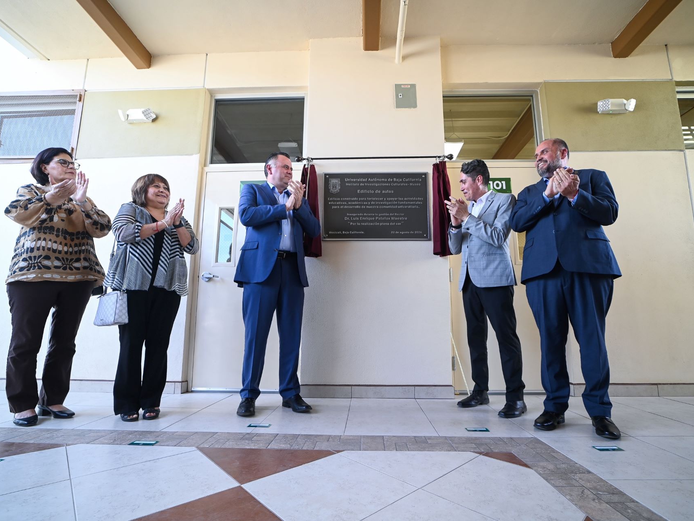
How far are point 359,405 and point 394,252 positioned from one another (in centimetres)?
123

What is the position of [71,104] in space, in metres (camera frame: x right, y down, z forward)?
(-2.67, -1.51, 3.67)

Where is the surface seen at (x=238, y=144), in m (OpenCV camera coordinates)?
(-1.05, -1.12, 3.66)

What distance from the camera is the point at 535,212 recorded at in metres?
2.04

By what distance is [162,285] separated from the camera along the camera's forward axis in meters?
2.22

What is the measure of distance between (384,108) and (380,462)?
112 inches

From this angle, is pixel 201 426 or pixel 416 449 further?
pixel 201 426

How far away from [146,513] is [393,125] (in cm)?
309

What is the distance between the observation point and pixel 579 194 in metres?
1.85

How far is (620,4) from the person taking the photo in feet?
10.3

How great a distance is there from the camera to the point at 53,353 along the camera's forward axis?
7.07 feet

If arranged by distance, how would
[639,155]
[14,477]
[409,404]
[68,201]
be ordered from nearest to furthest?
[14,477]
[68,201]
[409,404]
[639,155]

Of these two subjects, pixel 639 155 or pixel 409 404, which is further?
pixel 639 155

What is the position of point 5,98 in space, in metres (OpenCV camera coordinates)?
(-3.37, -1.60, 3.73)

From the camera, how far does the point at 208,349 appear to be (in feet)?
10.6

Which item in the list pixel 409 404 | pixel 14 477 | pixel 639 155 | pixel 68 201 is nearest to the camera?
pixel 14 477

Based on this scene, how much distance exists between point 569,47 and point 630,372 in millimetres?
2936

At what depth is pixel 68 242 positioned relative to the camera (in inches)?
85.4

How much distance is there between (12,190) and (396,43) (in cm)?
374

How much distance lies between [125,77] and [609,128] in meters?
4.53

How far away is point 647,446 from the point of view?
1641mm

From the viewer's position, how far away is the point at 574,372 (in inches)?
122

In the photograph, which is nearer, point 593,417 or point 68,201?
point 593,417
